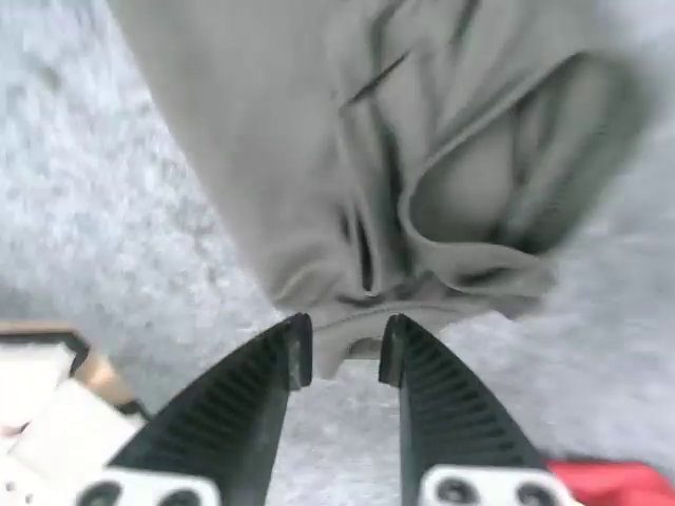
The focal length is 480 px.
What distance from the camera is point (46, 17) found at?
0.19m

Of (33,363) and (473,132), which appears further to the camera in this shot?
(33,363)

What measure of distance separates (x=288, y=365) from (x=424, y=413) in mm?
39

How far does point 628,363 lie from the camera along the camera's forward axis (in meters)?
0.26

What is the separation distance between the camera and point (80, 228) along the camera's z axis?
226mm

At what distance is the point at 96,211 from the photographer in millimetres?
222

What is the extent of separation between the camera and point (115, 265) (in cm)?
23.3

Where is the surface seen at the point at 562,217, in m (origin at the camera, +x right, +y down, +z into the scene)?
(0.095, -0.013, 0.198)

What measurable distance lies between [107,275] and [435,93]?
17.5 cm

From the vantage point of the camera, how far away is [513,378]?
0.26 m

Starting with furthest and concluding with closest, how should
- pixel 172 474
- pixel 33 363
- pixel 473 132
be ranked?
pixel 33 363
pixel 473 132
pixel 172 474

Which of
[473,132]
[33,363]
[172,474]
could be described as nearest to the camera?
[172,474]

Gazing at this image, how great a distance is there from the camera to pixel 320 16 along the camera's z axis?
17.7 centimetres

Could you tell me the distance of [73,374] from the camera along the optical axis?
25.9cm

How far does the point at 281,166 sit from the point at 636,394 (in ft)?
0.76

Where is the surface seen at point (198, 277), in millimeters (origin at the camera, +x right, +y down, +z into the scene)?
(-66, 15, 237)

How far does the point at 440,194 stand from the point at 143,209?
0.438ft

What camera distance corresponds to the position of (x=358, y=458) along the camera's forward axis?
0.28m

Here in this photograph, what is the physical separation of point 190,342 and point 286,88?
141 mm

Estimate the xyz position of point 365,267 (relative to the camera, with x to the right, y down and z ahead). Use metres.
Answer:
(0.015, 0.009, 0.212)

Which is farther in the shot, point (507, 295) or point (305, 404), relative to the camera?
point (305, 404)

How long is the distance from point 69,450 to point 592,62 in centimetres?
30.5

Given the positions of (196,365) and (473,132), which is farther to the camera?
(196,365)
